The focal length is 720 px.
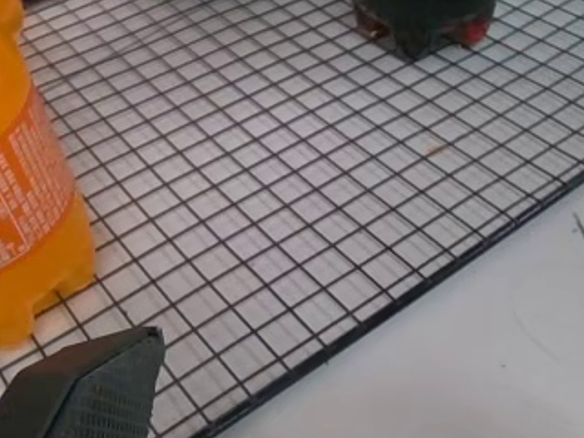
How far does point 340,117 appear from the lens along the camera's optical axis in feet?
0.899

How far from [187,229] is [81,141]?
71mm

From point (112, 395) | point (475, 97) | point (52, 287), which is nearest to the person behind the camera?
point (112, 395)

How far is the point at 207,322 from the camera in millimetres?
211

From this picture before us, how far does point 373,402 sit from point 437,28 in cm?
16.0

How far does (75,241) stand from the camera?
21.5cm

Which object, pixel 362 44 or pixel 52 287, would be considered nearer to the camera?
pixel 52 287

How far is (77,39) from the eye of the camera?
0.336 m

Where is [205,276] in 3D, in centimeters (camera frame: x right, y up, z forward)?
(-2.7, -1.8, 22.5)

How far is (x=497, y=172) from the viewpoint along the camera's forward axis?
0.794ft

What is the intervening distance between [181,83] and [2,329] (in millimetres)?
132

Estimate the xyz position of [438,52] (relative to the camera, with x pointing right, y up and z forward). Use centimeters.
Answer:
(6.0, 6.8, 29.7)

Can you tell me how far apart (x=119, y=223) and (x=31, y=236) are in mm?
51

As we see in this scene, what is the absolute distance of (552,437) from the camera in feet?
0.558

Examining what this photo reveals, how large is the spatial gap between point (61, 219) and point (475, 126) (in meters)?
0.146

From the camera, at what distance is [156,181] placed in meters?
0.261

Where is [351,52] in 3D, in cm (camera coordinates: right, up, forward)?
(2.5, 6.9, 30.4)

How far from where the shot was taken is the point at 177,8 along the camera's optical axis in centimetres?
34.6

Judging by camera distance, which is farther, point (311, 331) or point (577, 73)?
point (577, 73)

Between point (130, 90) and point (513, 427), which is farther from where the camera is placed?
point (130, 90)

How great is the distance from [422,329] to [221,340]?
0.188 ft

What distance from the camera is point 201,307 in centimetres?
21.7

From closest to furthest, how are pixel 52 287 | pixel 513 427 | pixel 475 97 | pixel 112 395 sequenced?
1. pixel 112 395
2. pixel 513 427
3. pixel 52 287
4. pixel 475 97
